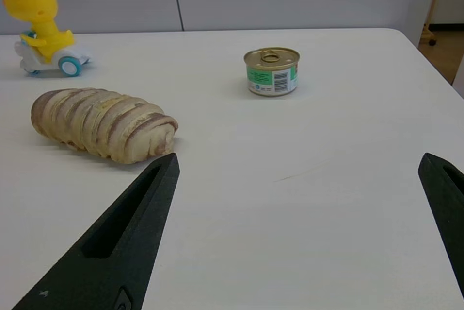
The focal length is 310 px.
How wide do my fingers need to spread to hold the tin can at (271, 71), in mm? Approx. 63 mm.
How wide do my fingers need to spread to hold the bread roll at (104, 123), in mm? Approx. 67 mm.
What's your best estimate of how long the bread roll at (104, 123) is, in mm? Approx. 149 mm.
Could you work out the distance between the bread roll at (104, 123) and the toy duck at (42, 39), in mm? Approx. 239 mm.
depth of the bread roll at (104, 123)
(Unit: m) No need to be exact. Approx. 0.30 m.
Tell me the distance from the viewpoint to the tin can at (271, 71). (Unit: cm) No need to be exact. Approx. 38 cm.
